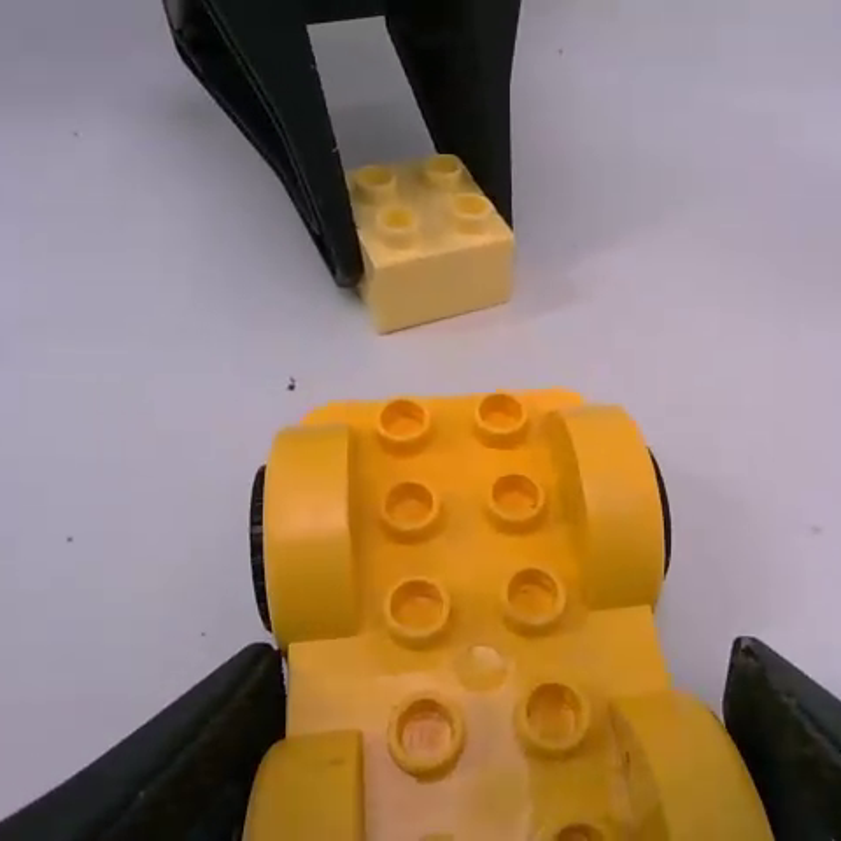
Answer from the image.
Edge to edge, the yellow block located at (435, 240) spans 3 centimetres.
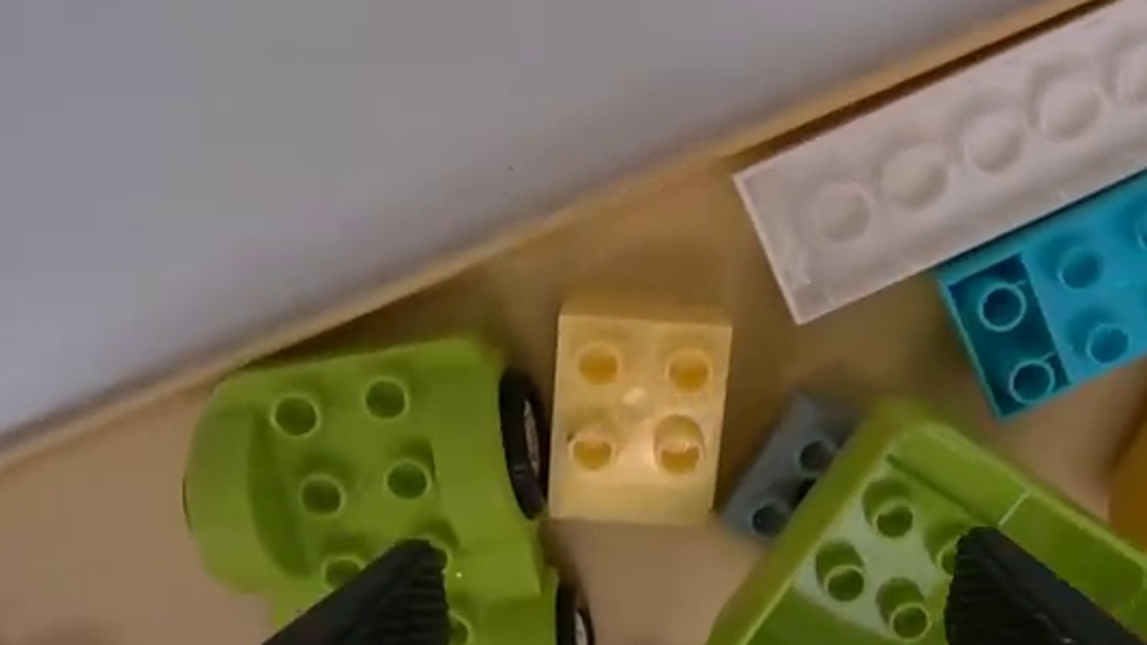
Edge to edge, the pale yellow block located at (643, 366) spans 3 centimetres.
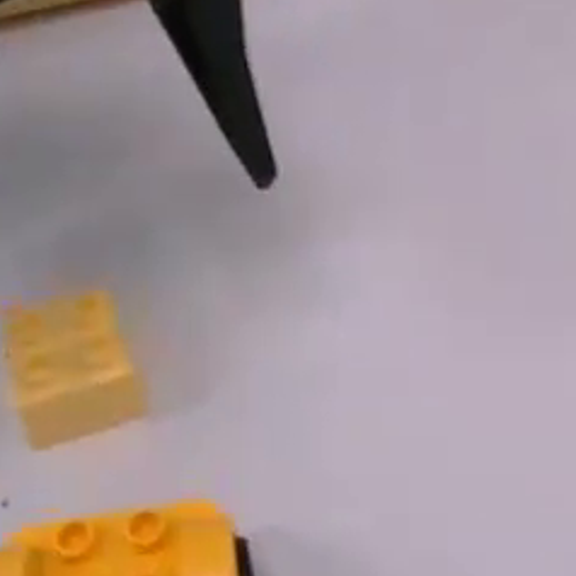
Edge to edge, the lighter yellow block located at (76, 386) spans 3 centimetres.
